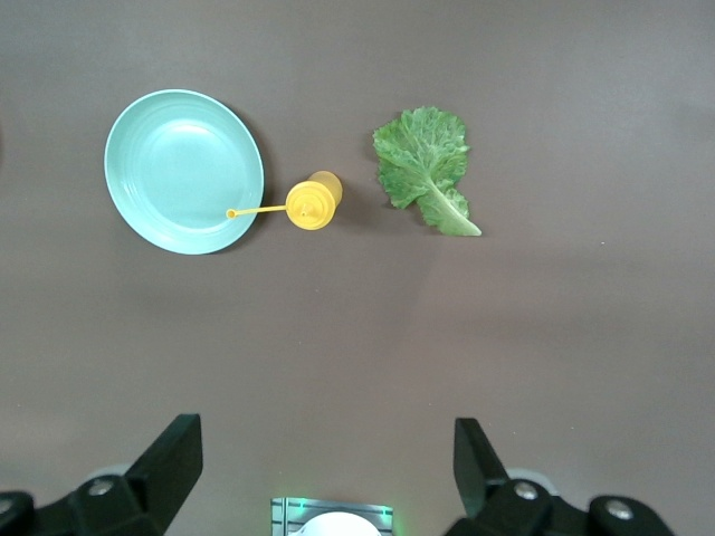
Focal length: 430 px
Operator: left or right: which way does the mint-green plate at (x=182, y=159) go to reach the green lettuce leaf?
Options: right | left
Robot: right
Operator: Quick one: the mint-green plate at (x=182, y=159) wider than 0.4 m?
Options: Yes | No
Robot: No
